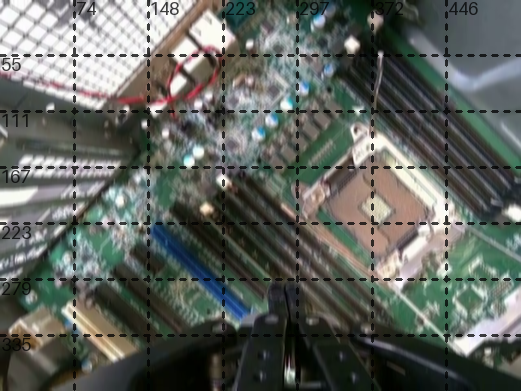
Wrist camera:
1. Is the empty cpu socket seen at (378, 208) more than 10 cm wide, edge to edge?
nope
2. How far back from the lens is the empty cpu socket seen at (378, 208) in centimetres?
21.8
